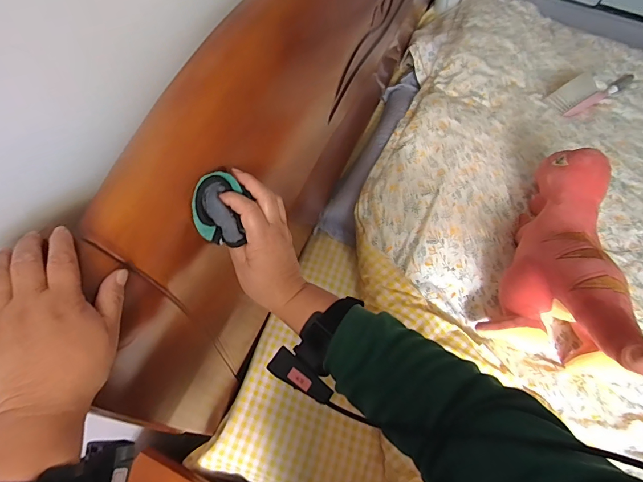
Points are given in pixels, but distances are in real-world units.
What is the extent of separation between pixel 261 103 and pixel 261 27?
0.087 meters

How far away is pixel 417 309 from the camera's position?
0.804 metres

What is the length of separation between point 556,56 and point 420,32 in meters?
0.483

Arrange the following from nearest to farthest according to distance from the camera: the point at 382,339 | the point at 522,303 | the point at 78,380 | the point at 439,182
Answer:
the point at 78,380 → the point at 382,339 → the point at 522,303 → the point at 439,182

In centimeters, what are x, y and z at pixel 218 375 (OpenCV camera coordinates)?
(-19.8, 25.8, 73.7)

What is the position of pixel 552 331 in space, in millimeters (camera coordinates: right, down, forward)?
(504, 199, 869)

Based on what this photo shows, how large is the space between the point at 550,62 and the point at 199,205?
1.376 metres

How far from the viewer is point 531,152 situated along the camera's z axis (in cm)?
108.2

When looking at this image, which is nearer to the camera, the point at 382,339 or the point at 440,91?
the point at 382,339

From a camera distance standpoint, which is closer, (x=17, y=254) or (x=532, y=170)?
(x=17, y=254)

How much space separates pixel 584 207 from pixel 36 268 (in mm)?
949

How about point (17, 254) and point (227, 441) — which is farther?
point (227, 441)

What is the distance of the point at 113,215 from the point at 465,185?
2.801ft

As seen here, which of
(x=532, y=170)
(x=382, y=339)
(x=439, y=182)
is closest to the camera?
(x=382, y=339)

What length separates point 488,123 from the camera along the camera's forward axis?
105.6cm

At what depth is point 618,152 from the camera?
112.7 centimetres

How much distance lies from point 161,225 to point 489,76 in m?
1.077

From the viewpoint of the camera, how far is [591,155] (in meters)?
0.837

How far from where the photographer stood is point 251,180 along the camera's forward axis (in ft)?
1.298

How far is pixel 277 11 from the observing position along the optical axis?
477 millimetres

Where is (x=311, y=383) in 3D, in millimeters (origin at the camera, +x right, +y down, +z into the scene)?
(-10, 140, 381)

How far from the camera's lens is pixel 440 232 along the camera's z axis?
918mm

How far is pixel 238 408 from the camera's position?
0.735 meters
